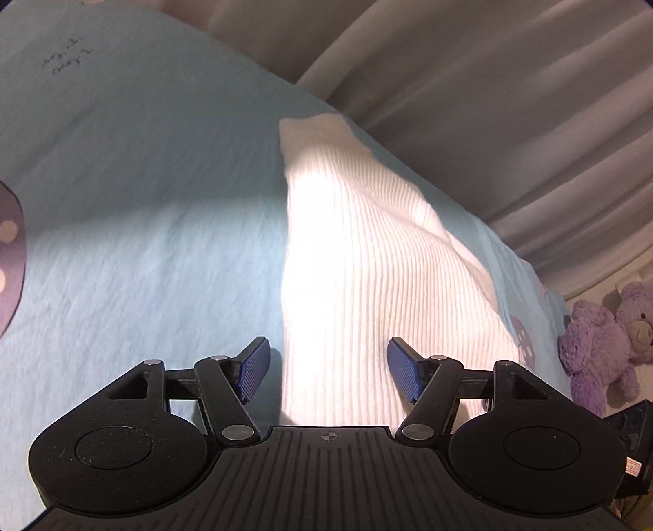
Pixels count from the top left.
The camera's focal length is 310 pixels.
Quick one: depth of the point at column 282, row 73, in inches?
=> 15.2
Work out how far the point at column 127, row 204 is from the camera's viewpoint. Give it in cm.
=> 15.0
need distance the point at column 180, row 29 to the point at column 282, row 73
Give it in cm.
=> 17.8
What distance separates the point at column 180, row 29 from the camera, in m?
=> 0.242
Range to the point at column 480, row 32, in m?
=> 0.301
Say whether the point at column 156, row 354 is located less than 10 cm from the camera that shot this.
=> No.
